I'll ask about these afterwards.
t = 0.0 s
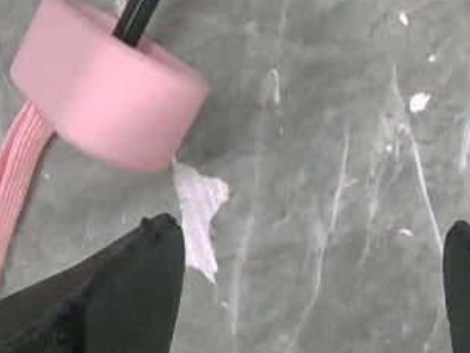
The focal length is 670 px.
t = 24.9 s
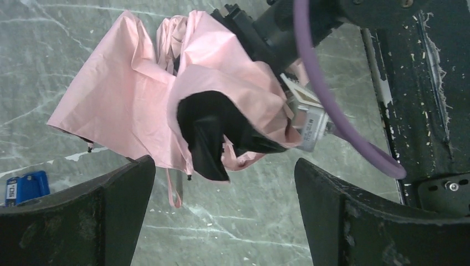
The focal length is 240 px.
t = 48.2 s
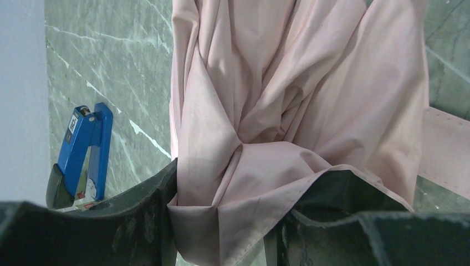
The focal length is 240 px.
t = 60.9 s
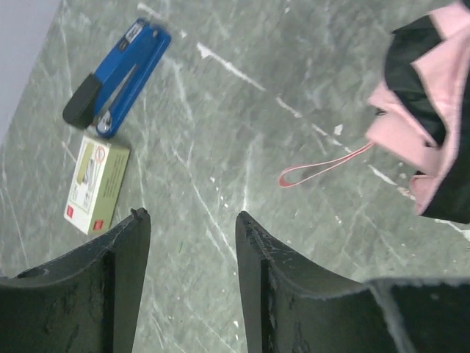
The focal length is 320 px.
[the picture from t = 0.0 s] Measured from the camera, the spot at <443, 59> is twenty-two centimetres away.
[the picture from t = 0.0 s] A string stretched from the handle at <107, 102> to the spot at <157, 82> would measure one centimetre.
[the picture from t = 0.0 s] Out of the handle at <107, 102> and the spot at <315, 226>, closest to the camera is the handle at <107, 102>.
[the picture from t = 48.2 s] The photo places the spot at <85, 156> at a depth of twenty-nine centimetres.
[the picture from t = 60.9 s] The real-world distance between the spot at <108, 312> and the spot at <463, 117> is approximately nineteen centimetres.
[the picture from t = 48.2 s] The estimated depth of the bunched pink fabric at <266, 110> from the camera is thirteen centimetres.
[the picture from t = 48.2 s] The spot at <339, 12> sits eleven centimetres from the camera.
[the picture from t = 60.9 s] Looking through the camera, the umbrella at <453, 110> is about eighteen centimetres away.
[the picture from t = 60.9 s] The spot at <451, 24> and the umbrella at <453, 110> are five centimetres apart.
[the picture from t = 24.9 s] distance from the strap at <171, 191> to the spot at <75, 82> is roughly eighteen centimetres
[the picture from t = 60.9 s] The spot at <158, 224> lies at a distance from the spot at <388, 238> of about twenty-three centimetres.
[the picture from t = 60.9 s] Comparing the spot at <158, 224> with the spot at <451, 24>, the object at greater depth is the spot at <158, 224>.
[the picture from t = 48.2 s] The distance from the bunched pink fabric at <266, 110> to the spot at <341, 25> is five centimetres.
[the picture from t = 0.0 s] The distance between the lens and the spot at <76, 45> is fourteen centimetres.
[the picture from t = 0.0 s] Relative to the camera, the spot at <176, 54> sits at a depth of nineteen centimetres.
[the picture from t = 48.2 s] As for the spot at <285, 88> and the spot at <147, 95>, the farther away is the spot at <147, 95>.
